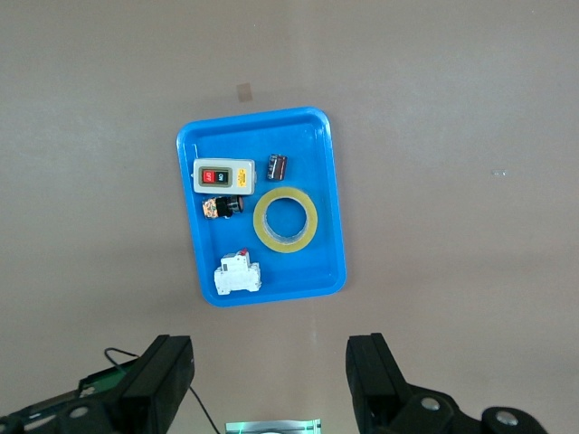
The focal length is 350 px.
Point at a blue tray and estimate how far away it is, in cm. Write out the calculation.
Position in the image: (294, 133)
Edges: (250, 115), (274, 300)
Size in pixels = sqrt((274 - 250)^2 + (300 - 115)^2) = 187 px
True size ≈ 32.9 cm
Distance = focal length * true size / size in pixels = 350 * 32.9 / 187 = 61.6 cm
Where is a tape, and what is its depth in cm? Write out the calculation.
Position in the image: (284, 244)
Edges: (285, 187), (285, 252)
Size in pixels = 252 - 187 = 65 px
True size ≈ 11.3 cm
Distance = focal length * true size / size in pixels = 350 * 11.3 / 65 = 60.8 cm
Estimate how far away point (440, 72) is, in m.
0.60
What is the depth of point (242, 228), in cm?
64.7
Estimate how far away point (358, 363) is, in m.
0.18
